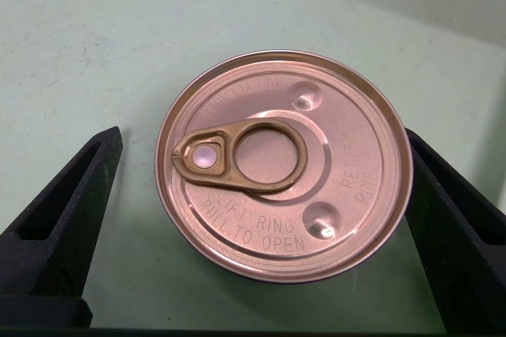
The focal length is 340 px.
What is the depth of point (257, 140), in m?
0.094
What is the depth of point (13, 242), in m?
0.072
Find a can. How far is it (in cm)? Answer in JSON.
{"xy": [283, 154], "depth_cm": 9.2}
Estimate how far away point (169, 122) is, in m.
0.096
